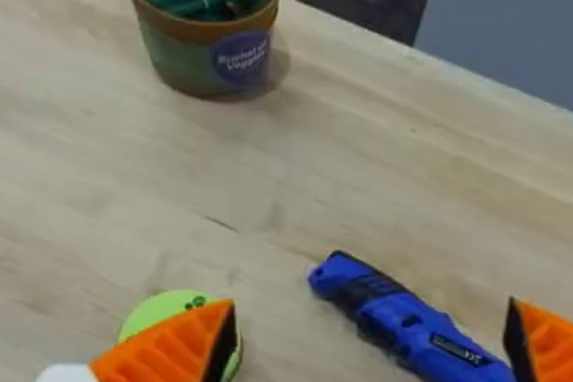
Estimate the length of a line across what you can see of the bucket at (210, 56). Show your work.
Physical size ≈ 11.6 cm
Edges: (146, 46), (270, 46)
Apparent size = 270 − 146 = 124 px
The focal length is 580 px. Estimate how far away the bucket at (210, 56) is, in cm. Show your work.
Depth = focal length × physical size ÷ apparent size = 580 × 11.6 ÷ 124 = 54.3 cm
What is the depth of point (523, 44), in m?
1.388
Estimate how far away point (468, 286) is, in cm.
52.8
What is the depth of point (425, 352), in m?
0.449
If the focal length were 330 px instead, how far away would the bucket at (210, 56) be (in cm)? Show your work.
Depth = focal length × physical size ÷ apparent size = 330 × 11.6 ÷ 124 = 30.9 cm
